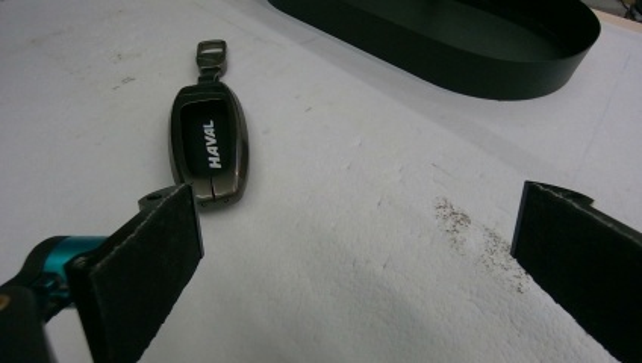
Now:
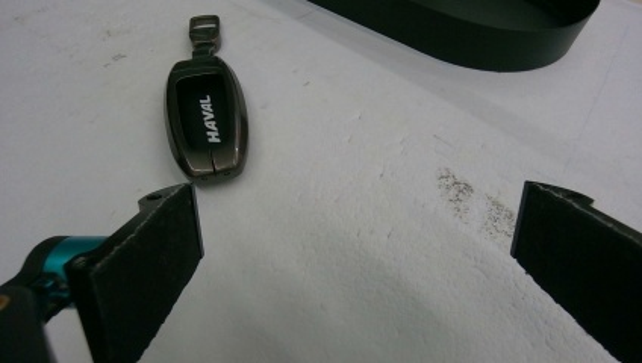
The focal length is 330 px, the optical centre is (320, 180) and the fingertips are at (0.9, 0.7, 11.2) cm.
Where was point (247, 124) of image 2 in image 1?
[248, 150]
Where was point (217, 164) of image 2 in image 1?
[216, 190]
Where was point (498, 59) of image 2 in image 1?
[498, 88]
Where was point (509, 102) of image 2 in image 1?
[509, 131]
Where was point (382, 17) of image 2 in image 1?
[384, 44]
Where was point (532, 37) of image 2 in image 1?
[532, 67]
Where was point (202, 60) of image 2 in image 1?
[207, 85]
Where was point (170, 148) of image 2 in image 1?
[171, 172]
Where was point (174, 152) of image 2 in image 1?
[175, 175]
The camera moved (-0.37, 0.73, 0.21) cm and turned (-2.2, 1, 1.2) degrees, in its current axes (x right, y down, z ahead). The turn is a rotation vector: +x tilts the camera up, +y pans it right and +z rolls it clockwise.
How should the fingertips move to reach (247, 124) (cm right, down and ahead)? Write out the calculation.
In image 1: (248, 150)
Lens distortion: small
Corrected for the turn = (248, 150) rotated by (2.2, -1, -1.2) degrees = (241, 139)
Parallax in y = 139 - 124 = 15 px
Pixels from centre = 139 - 180 = -41 px
Depth = (focal length · move down - pixels from centre · move ahead) / parallax = (330 · 0.73 - (-41) · 0.21) / 15 = (240.9 - (-8.61)) / 15 = 249.51 / 15 = 16.6 cm
Right of the camera = (x - centre x) · depth / focal length = (247 - 320) · 16.6 / 330 = -3.7 cm
Down from the camera = (y - centre y) · depth / focal length = (124 - 180) · 16.6 / 330 = -2.8 cm
From the fingertips = (right, down, depth) - fingertips = (-3.7, -2.8, 16.6) - (0.9, 0.7, 11.2) = (-4.6, -3.5, 5.4) cm
Is that point where the fingertips would close? no
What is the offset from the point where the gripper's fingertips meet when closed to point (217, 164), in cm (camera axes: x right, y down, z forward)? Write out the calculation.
In image 1: (216, 190)
Lens distortion: small
Corrected for the turn = (216, 190) rotated by (2.2, -1, -1.2) degrees = (210, 180)
Parallax in y = 180 - 164 = 16 px
Pixels from centre = 180 - 180 = 0 px
Depth = (focal length · move down - pixels from centre · move ahead) / parallax = (330 · 0.73 - 0 · 0.21) / 16 = (240.9 - 0) / 16 = 240.9 / 16 = 15.1 cm
Right of the camera = (x - centre x) · depth / focal length = (217 - 320) · 15.1 / 330 = -4.7 cm
Down from the camera = (y - centre y) · depth / focal length = (164 - 180) · 15.1 / 330 = -0.7 cm
From the fingertips = (right, down, depth) - fingertips = (-4.7, -0.7, 15.1) - (0.9, 0.7, 11.2) = (-5.6, -1.4, 3.9) cm
Is that point where the fingertips would close? no
